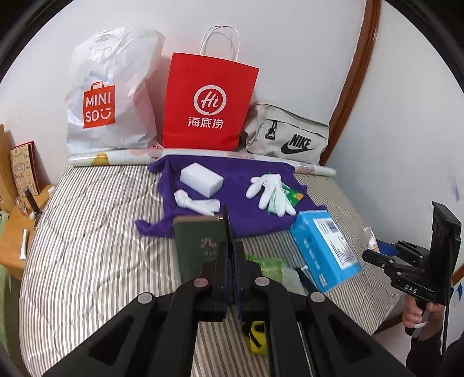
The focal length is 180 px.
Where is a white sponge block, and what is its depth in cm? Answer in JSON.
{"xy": [195, 176], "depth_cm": 36.1}
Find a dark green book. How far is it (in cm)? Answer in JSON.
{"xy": [199, 235], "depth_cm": 22.7}
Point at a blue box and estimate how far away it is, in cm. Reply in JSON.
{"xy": [332, 262], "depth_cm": 25.0}
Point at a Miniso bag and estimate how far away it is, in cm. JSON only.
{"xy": [110, 111], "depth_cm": 28.8}
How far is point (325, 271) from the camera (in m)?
0.255
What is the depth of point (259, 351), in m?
0.169
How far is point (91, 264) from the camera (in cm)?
20.2
